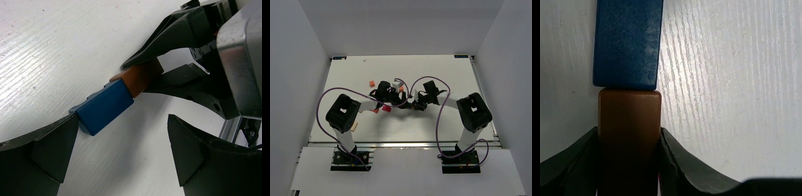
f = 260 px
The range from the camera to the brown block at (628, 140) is 0.12 m.
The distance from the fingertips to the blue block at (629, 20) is 0.06 m.
